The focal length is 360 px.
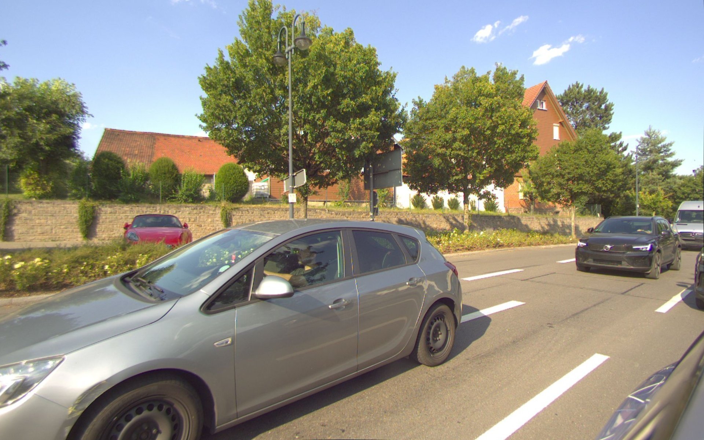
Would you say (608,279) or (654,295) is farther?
(608,279)

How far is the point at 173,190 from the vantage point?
21.3 metres

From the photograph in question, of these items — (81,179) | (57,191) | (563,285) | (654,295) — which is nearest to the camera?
(654,295)

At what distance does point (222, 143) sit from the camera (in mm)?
12851

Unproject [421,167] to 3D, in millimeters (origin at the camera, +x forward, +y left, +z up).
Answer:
(18052, -3654, 2306)

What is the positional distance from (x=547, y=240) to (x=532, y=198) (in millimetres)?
16150

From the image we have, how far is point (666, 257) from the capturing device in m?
9.76

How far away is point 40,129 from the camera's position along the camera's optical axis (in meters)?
16.6

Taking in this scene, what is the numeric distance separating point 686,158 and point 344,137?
151 feet

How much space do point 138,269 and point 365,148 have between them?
30.8 ft

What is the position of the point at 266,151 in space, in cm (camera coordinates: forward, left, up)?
(1265, 281, 214)

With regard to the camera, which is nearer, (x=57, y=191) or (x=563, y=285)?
(x=563, y=285)

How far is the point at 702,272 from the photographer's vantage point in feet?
19.2

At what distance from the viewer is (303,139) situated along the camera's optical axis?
13428 mm

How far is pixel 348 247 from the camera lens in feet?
10.3

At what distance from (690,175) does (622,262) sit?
40.6 m

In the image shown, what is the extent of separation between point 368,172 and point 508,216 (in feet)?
62.5

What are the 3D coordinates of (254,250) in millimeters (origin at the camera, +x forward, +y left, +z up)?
(2663, 678, -243)

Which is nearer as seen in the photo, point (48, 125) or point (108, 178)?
point (48, 125)

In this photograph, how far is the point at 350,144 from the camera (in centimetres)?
1203

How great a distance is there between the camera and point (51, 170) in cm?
2058

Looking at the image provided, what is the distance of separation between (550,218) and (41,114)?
120ft

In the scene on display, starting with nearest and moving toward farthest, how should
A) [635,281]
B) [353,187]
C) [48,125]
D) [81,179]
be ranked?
[635,281] → [48,125] → [81,179] → [353,187]
